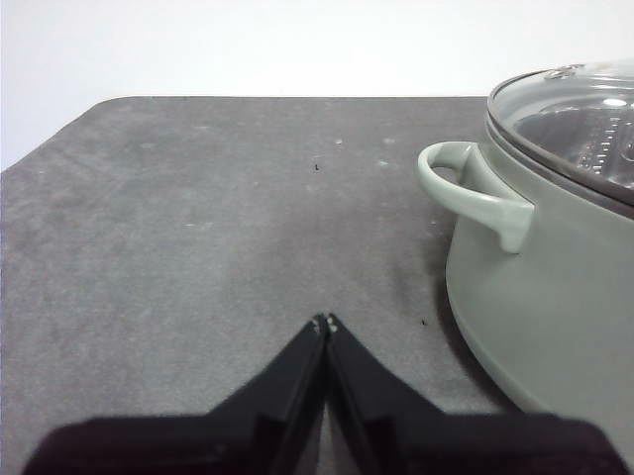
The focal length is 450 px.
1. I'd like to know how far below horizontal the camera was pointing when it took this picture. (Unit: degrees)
33°.
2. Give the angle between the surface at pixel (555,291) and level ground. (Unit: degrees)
86°.
